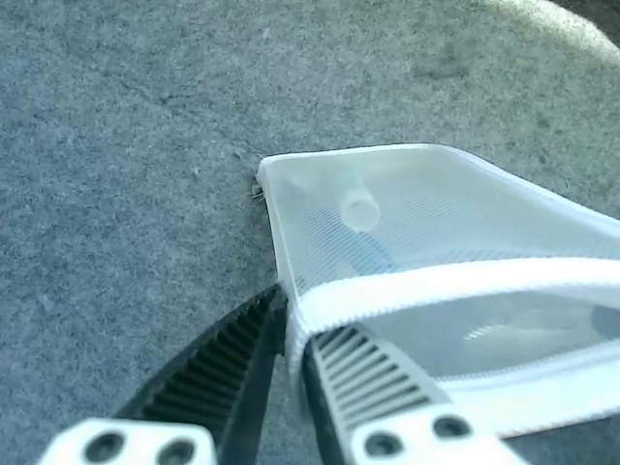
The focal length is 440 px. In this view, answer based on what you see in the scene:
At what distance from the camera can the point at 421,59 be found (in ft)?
0.977

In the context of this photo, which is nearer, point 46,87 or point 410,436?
point 410,436

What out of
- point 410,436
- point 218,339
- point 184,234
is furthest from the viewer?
point 184,234

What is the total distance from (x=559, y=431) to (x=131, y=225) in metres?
0.293

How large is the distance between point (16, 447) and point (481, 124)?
1.160 ft

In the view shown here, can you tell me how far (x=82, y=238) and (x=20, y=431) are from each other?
12.1cm

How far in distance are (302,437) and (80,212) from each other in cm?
19.7

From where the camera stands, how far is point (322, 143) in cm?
28.8

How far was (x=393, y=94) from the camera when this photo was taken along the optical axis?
29.4cm

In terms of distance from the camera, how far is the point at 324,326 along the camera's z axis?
110 mm

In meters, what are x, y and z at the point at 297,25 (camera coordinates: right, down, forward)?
(-0.007, -0.142, 0.301)

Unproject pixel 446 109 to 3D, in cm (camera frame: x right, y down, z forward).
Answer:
(9.2, -8.2, 29.3)

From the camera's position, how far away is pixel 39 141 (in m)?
0.288

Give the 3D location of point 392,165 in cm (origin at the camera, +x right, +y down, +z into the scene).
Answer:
(5.3, -4.2, 27.3)

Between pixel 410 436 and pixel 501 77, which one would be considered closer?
pixel 410 436

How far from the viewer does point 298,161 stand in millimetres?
275

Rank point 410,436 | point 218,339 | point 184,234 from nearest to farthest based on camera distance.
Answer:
1. point 410,436
2. point 218,339
3. point 184,234

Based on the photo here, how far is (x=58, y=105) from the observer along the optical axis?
292mm

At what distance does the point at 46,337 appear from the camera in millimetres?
270

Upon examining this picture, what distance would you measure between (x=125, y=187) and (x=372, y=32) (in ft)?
0.641

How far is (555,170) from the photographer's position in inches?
11.30

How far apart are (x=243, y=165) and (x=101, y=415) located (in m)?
0.175
